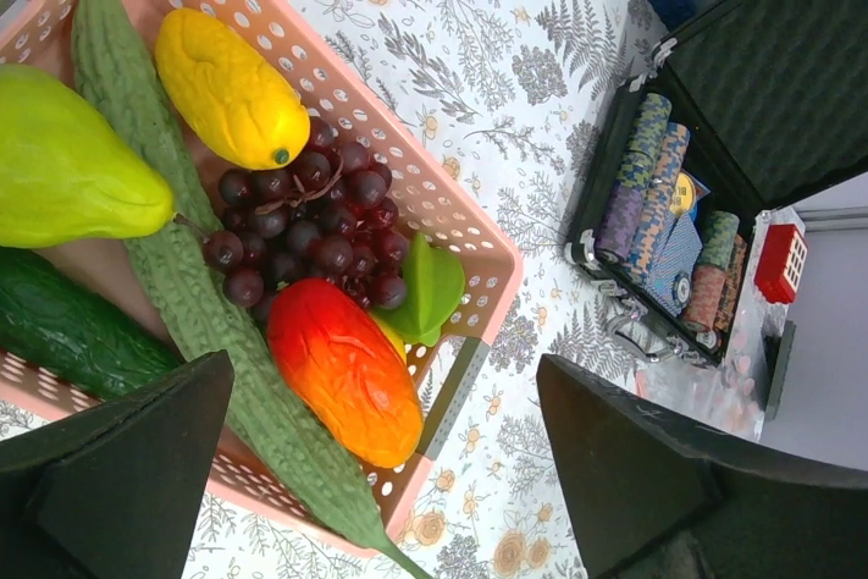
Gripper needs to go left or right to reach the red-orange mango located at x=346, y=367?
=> left
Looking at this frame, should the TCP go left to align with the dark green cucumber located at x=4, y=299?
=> yes
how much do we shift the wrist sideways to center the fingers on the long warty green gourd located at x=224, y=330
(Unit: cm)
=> left by 8.1 centimetres
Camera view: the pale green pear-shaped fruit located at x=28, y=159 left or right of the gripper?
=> left
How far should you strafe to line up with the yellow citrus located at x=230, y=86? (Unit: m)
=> left by 0.065 metres
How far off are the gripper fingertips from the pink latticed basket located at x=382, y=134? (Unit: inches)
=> about 7.2 inches
